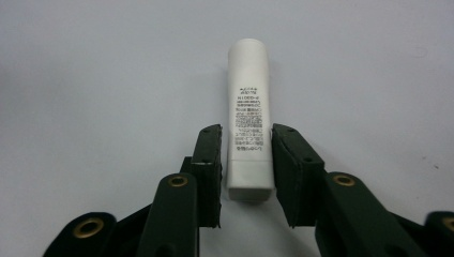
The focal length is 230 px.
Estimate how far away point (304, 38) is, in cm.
17.4
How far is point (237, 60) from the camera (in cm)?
11.0
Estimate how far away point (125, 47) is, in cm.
17.5
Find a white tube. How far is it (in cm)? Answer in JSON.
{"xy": [247, 117], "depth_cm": 8.9}
